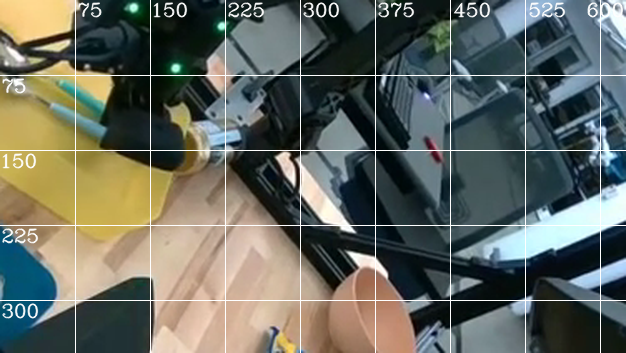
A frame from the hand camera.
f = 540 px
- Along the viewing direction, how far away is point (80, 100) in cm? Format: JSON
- {"answer_cm": 55.9}
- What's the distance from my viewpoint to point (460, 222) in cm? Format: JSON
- {"answer_cm": 219.2}
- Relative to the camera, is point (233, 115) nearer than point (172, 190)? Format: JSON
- {"answer": false}
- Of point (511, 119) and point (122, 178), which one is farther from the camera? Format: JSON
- {"answer": "point (511, 119)"}
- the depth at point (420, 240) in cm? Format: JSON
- {"answer_cm": 198.1}
